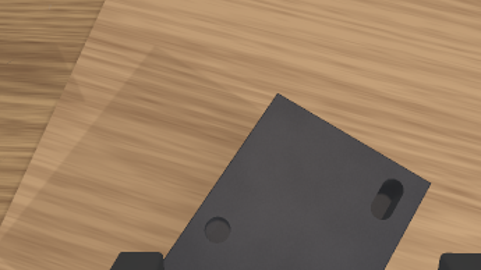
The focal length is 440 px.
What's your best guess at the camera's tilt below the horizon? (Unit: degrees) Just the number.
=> 73
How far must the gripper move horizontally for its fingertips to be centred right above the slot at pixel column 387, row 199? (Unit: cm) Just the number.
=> 5.2
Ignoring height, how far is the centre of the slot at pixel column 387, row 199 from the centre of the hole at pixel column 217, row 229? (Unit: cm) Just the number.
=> 6.7
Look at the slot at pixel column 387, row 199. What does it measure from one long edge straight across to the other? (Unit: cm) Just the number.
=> 0.9
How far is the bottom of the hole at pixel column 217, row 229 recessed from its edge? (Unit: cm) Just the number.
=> 0.4
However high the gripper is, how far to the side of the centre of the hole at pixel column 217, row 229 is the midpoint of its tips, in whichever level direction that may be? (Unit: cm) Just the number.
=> 3.2
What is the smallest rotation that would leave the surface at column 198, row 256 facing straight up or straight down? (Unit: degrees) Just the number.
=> 0
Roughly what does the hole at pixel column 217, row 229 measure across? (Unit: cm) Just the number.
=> 1.0
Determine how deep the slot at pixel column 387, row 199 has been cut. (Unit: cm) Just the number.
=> 1.5
